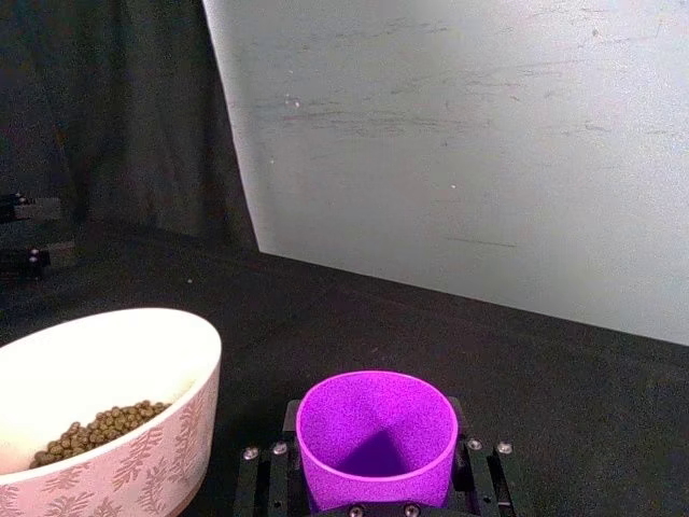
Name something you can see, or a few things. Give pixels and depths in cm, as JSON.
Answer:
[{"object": "bowl", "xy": [103, 425], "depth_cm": 25.2}, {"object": "cup", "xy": [375, 437], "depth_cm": 16.4}]

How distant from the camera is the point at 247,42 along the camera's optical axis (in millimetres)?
840

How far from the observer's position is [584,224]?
609mm

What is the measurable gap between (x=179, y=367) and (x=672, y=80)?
61.5cm

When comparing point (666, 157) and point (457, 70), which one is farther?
point (457, 70)

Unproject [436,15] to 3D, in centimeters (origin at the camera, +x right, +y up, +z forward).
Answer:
(13.8, 36.1, 62.4)

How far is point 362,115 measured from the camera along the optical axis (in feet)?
2.461

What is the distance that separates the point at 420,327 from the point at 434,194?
399 millimetres

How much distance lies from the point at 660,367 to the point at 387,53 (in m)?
0.584

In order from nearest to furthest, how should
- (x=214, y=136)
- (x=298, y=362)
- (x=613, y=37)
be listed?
(x=298, y=362) < (x=613, y=37) < (x=214, y=136)

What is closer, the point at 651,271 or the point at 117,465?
the point at 117,465

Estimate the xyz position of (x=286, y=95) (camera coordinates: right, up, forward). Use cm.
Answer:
(-11.1, 32.1, 82.9)

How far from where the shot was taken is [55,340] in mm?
246

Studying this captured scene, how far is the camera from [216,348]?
225mm

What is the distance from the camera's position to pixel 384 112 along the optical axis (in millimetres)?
724

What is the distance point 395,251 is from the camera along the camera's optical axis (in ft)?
2.664

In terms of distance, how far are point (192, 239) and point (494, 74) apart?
50.5 centimetres

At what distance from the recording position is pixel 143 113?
83.8 centimetres
